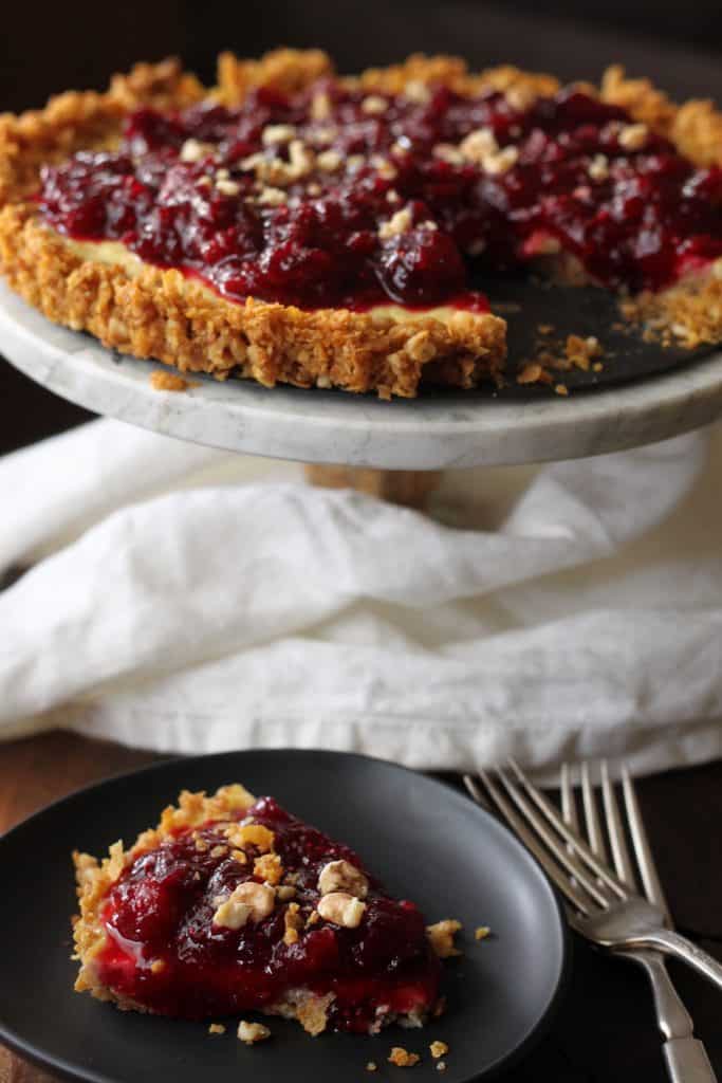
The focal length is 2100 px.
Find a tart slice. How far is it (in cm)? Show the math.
Location: (253, 921)
Edge pixels: (80, 889), (438, 960)
Size in the image = √((438 - 80)² + (960 - 889)²) = 365 px
Real size ≈ 10.7 cm
Distance = focal length × real size / size in the image = 2100 × 10.7 / 365 = 61.6 cm
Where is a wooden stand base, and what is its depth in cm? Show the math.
Location: (377, 482)
Edge pixels: (307, 474), (436, 488)
Size in the image = √((436 - 307)² + (488 - 474)²) = 130 px
Real size ≈ 5.3 cm
Distance = focal length × real size / size in the image = 2100 × 5.3 / 130 = 85.6 cm
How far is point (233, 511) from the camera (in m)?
0.805
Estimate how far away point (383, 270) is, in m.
0.767
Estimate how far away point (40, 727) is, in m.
0.778
